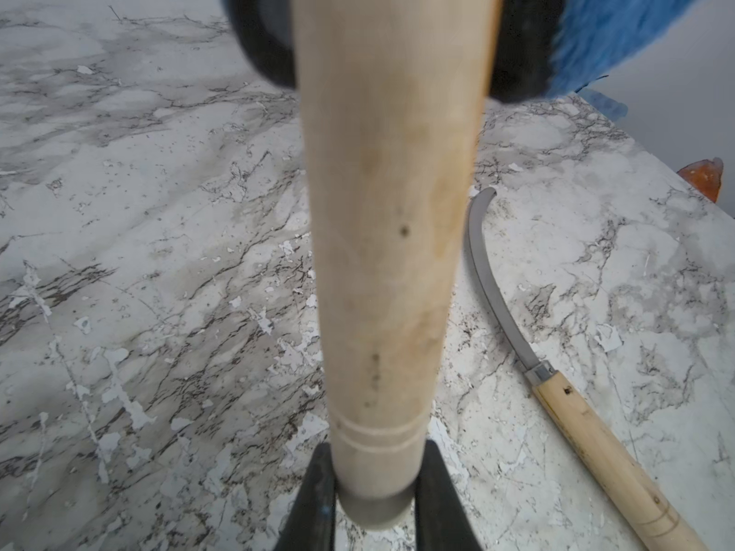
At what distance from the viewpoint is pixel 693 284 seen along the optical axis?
0.952 feet

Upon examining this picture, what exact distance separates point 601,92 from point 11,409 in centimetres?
68.9

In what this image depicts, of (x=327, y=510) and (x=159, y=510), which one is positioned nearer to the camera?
(x=327, y=510)

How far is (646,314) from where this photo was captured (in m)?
0.26

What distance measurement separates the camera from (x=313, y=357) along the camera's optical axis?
0.592 ft

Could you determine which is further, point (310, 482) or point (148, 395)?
point (148, 395)

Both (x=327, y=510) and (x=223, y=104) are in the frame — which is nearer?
(x=327, y=510)

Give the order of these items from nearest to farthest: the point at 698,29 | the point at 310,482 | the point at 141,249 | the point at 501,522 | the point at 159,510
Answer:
the point at 310,482 → the point at 159,510 → the point at 501,522 → the point at 141,249 → the point at 698,29

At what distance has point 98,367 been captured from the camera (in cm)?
15.4

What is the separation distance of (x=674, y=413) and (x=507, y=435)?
5.39 inches

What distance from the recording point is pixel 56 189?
0.20m

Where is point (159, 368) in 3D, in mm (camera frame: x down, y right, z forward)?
(46, -109, 160)

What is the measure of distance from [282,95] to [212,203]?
13.5cm

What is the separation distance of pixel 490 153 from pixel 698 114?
0.32 metres

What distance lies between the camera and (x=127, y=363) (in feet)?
0.52

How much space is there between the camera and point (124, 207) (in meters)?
0.20

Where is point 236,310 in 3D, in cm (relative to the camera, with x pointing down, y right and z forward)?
(2.0, -7.8, 18.4)

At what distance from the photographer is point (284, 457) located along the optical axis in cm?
15.4

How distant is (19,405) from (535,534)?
26.1 centimetres

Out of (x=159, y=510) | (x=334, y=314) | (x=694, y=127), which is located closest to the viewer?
(x=334, y=314)

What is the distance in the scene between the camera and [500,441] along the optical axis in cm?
18.2

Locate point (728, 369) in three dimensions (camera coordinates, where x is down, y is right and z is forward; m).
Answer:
(0.071, 0.290, 0.249)

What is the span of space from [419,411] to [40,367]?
0.19 m
